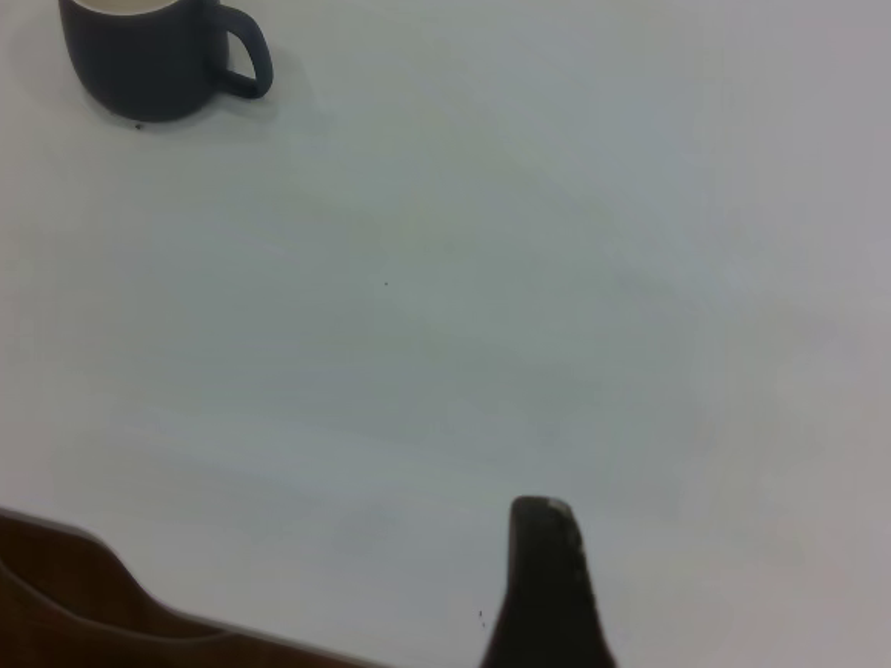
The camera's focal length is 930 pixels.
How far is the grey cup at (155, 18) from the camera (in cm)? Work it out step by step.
Actual size ≈ 9.0 cm
Endpoints: (67, 42), (219, 1)
Apparent size = √((219 - 67)² + (42 - 1)²) = 157 px
Depth = focal length · actual size / apparent size = 930 · 9.0 / 157 = 53.3 cm
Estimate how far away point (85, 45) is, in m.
0.525
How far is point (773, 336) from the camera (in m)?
0.521
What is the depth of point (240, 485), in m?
0.468
